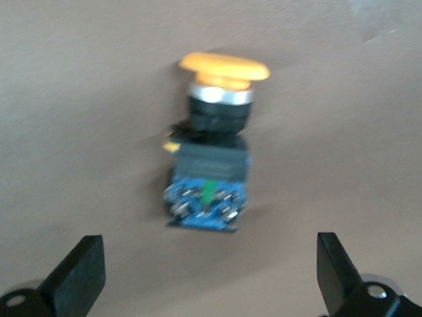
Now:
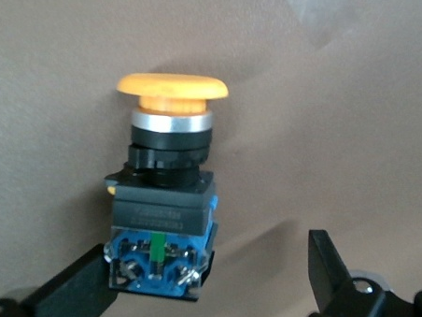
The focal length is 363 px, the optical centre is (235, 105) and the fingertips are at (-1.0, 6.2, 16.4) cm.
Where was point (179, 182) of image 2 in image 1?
[225, 143]
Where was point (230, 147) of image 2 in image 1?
[263, 124]
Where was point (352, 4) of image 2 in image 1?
[398, 8]
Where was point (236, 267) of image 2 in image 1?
[258, 221]
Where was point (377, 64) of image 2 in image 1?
[410, 62]
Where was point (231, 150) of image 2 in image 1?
[264, 126]
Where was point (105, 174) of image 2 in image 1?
[163, 132]
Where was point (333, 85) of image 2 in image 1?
[369, 75]
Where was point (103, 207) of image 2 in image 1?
[160, 159]
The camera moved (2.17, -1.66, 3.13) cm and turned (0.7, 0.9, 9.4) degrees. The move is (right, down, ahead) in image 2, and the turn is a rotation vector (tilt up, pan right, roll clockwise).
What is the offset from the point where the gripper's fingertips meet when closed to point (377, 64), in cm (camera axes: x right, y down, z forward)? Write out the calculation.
Match in image 1: (410, 62)
Lens distortion: small
Corrected for the turn = (410, 62) rotated by (-0.7, -0.9, -9.4) degrees = (394, 39)
Shift in y = 39 - 64 = -25 px
Pixels from centre = 39 - 105 = -66 px
Depth = (focal length * move down - pixels from centre * move ahead) / shift = (363 * (-1.66) - (-66) * 3.13) / (-25) = (-602.58 - (-206.58)) / (-25) = -396 / (-25) = 15.8 cm
Right of the camera = (x - centre x) * depth / focal length = (377 - 235) * 15.8 / 363 = 6.2 cm
Down from the camera = (y - centre y) * depth / focal length = (64 - 105) * 15.8 / 363 = -1.8 cm
Offset = (right, down, depth) - fingertips = (6.2, -1.8, 15.8) - (-1.0, 6.2, 16.4) = (7.2, -8.0, -0.6) cm
Is that point where the fingertips would close? no
